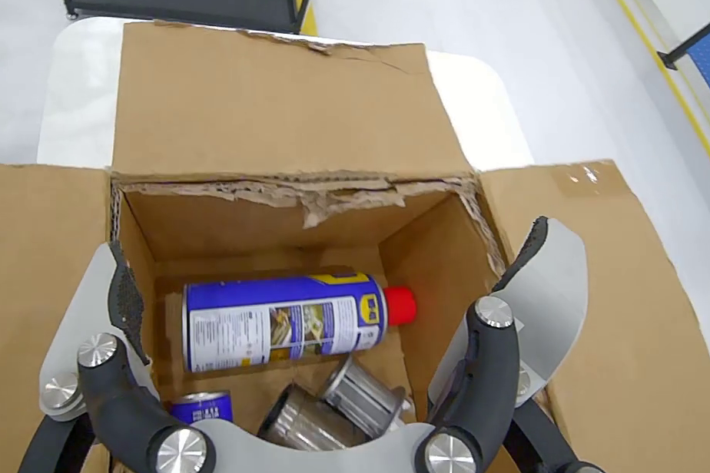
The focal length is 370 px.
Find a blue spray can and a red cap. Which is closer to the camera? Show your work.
Blue spray can: pixel (279, 321), depth ≈ 27.6 cm
Red cap: pixel (399, 304), depth ≈ 32.5 cm
Compare the depths: 27.6 < 32.5
Answer: blue spray can
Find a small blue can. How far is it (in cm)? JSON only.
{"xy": [200, 406], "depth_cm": 26.3}
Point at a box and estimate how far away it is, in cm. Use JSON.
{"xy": [273, 96], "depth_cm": 24.2}
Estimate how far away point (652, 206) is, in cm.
158.7
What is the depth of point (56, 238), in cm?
17.0
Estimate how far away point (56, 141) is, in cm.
35.7
